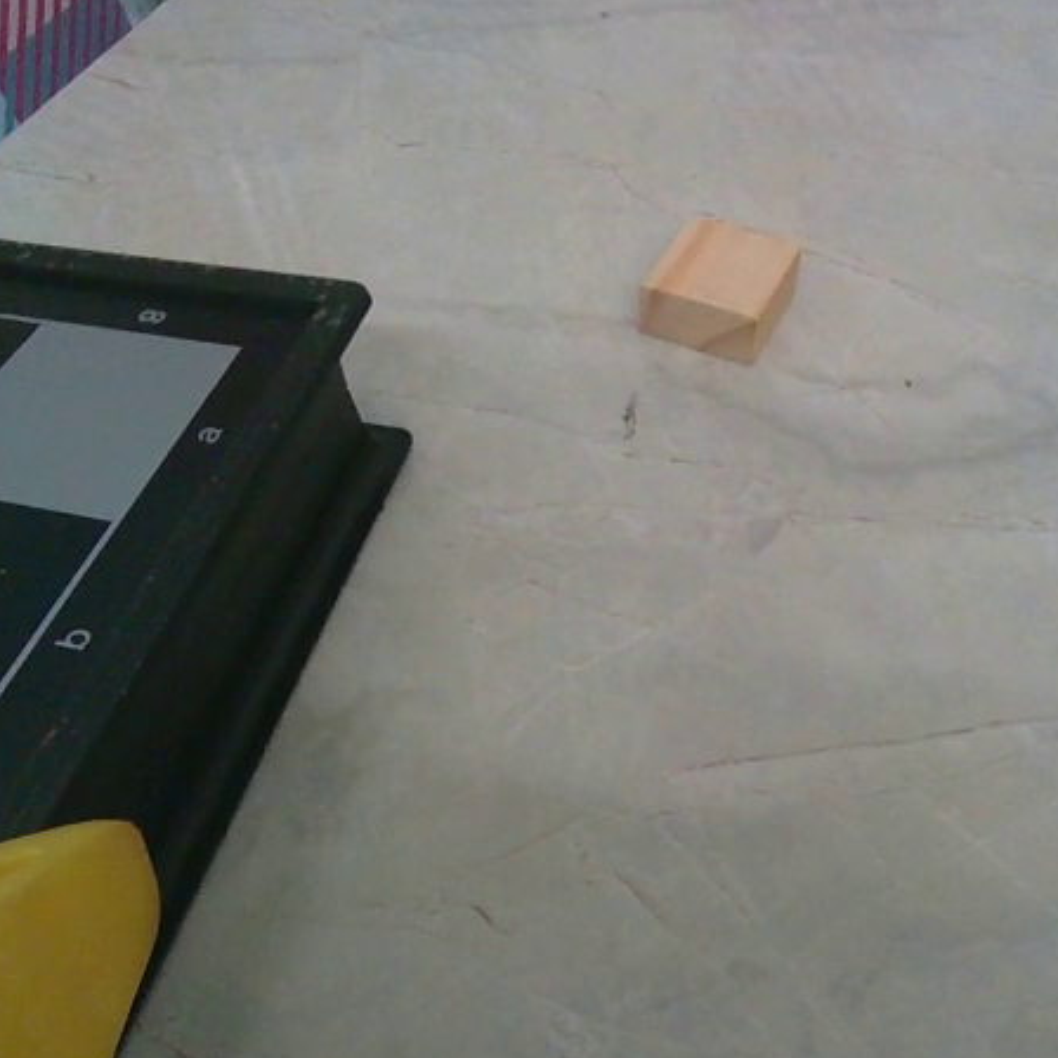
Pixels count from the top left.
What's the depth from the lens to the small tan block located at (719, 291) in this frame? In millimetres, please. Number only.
213
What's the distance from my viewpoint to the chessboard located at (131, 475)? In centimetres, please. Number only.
14.5
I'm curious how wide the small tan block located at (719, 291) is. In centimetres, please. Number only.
3.2
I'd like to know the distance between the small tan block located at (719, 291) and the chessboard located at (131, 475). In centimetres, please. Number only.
13.0
